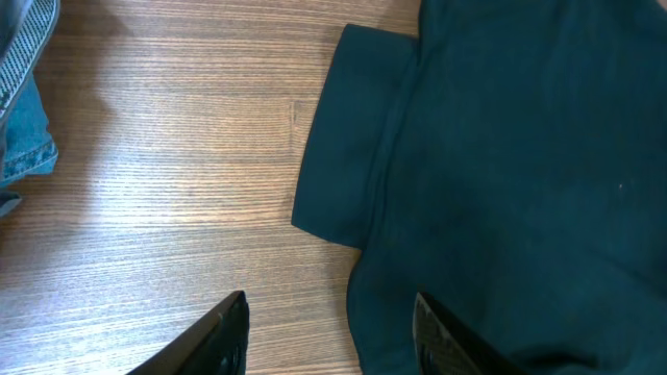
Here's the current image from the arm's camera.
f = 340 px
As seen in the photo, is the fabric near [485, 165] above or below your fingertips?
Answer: In the photo, the fabric near [485, 165] is above the fingertips.
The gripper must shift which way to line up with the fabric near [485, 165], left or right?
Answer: That's right.
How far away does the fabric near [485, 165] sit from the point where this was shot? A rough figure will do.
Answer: About 12 inches.
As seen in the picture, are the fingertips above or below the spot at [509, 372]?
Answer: The fingertips appear above the spot at [509, 372] in the picture.
